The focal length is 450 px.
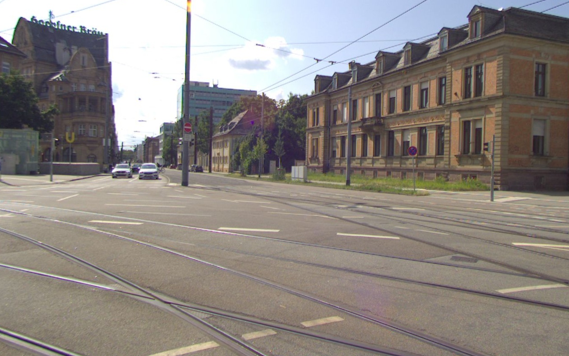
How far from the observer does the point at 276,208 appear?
606 inches

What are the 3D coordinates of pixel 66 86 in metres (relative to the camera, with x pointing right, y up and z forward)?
(-36.77, 14.90, 74.75)

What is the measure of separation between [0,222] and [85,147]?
217 ft

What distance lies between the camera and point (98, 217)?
1192cm

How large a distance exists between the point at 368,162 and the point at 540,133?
1947cm

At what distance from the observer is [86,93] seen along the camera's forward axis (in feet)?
232

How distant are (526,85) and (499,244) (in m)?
28.0

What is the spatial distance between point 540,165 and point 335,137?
28822 mm

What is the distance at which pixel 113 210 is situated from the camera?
532 inches

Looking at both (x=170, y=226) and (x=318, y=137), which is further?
(x=318, y=137)

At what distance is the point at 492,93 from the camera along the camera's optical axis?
1298 inches

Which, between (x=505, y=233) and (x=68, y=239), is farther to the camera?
(x=505, y=233)

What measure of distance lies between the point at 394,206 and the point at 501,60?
20850 mm

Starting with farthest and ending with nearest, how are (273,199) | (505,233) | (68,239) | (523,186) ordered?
1. (523,186)
2. (273,199)
3. (505,233)
4. (68,239)

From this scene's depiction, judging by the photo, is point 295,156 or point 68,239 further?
point 295,156

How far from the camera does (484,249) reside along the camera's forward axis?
8351 millimetres

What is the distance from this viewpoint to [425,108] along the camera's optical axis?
41.3 metres

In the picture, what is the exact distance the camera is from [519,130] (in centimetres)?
3249

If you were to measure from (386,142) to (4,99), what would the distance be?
4231 cm

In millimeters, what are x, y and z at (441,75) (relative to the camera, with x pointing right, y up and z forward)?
(13800, 8685, 39429)

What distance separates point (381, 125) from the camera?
155 ft

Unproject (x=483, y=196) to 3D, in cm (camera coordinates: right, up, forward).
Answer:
(1151, -103, 2604)

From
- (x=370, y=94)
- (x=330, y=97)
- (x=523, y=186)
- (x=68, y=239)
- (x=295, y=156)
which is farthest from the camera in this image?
(x=295, y=156)
